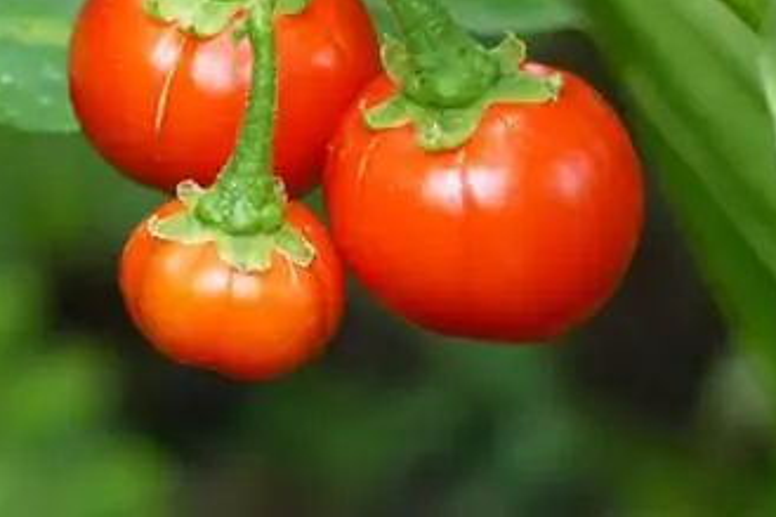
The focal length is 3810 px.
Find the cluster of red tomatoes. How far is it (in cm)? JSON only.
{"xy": [380, 185], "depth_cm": 36.3}
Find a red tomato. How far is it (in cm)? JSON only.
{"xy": [491, 216], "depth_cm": 36.0}
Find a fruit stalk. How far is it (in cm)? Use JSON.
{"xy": [253, 147], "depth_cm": 36.1}
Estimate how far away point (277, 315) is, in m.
0.362
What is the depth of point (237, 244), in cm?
36.3
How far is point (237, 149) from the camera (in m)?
0.362
